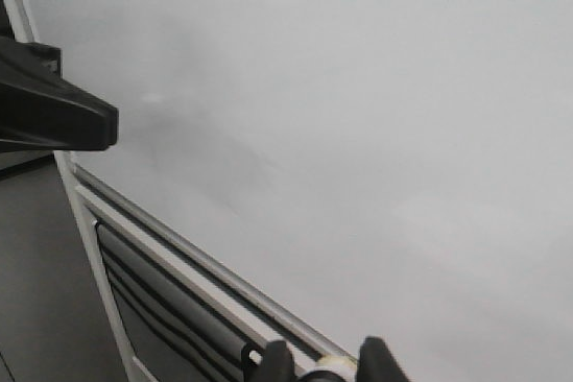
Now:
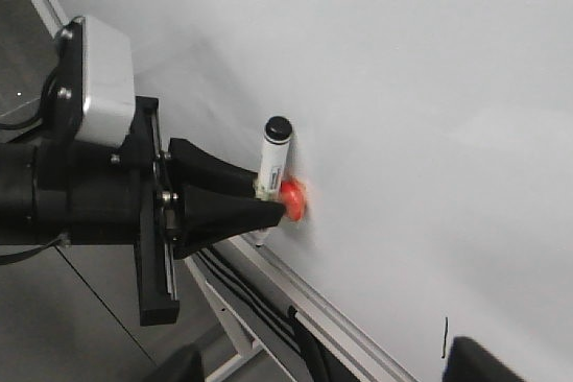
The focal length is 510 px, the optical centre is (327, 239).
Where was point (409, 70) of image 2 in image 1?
[418, 43]
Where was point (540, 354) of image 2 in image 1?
[509, 294]
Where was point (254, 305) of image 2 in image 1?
[197, 359]
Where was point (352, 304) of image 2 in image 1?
[323, 309]
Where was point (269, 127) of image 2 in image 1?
moved
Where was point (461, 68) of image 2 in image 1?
[462, 32]
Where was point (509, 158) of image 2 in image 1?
[495, 101]
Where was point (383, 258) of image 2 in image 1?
[367, 239]
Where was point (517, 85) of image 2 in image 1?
[505, 37]
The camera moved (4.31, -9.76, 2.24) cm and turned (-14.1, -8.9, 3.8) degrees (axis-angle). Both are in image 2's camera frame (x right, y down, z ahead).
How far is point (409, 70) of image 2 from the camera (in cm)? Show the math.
Same point in image 1: (418, 43)
Lens distortion: small
Corrected for the turn = (418, 43) rotated by (14.1, 8.9, -3.8) degrees = (503, -143)
Disparity in y = -143 - 70 = -213 px
Pixels from centre = -143 - 239 = -382 px
Depth = (focal length * move down - pixels from centre * move ahead) / disparity = (510 * (-9.76) - (-382) * 2.24) / (-213) = (-4977.6 - (-855.68)) / (-213) = -4121.92 / (-213) = 19.4 cm
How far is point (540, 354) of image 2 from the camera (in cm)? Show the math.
Same point in image 1: (509, 294)
Lens distortion: small
Corrected for the turn = (509, 294) rotated by (14.1, 8.9, -3.8) degrees = (606, 151)
Disparity in y = 151 - 354 = -203 px
Pixels from centre = 151 - 239 = -88 px
Depth = (focal length * move down - pixels from centre * move ahead) / disparity = (510 * (-9.76) - (-88) * 2.24) / (-203) = (-4977.6 - (-197.12)) / (-203) = -4780.48 / (-203) = 23.5 cm
